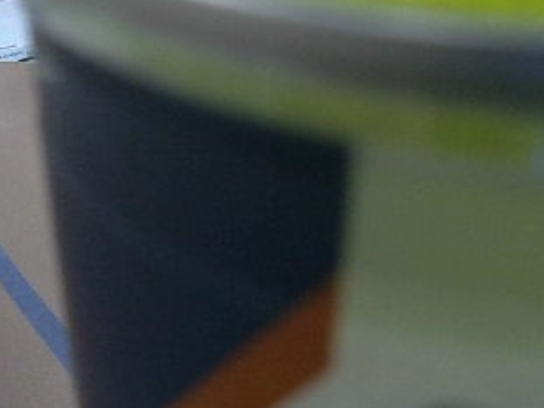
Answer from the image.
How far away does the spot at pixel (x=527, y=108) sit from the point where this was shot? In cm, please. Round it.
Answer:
It's 13 centimeters away.
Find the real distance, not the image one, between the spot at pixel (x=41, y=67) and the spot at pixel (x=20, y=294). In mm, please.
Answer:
Best guess: 206 millimeters.
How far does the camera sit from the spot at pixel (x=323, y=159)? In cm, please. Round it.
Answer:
12 centimeters from the camera.
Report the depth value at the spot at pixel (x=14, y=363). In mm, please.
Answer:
It's 317 millimeters away.
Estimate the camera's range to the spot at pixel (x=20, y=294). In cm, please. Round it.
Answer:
The depth is 35 centimeters.
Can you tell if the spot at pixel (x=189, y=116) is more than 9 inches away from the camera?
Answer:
No
